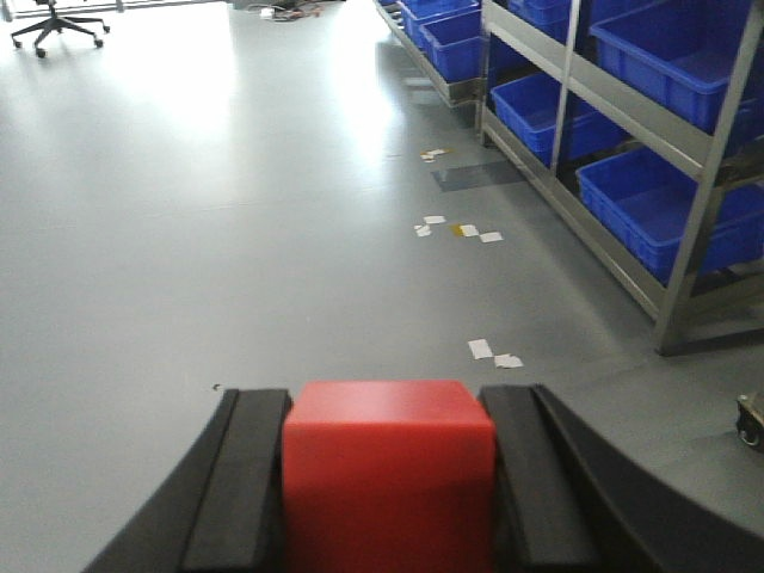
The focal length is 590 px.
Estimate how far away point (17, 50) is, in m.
3.856
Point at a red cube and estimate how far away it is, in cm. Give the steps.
Location: (388, 460)
Endpoints: (283, 476), (493, 476)
Apparent size = 493 - 283 = 210 px
Real size ≈ 3.3 cm
Distance = focal length * real size / apparent size = 590 * 3.3 / 210 = 9.3 cm
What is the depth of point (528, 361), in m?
1.498
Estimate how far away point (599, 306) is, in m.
1.655
